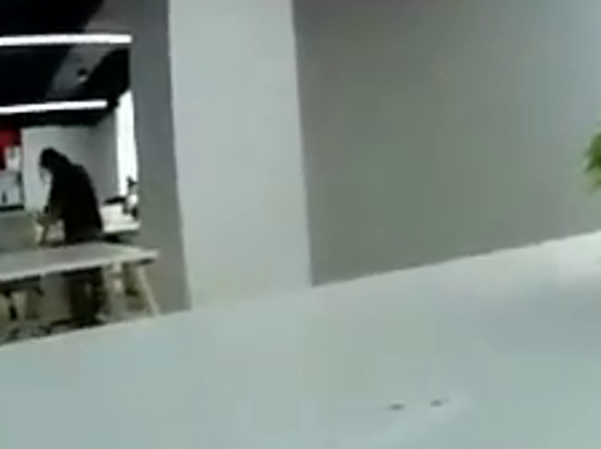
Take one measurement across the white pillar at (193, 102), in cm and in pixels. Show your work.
Actual size ≈ 87.5 cm
Edges: (134, 106), (297, 96)
Size in pixels = sqrt((297 - 134)^2 + (106 - 96)^2) = 163 px
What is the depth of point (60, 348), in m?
0.688
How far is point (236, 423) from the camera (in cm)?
43.1
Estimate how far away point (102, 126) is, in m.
4.828
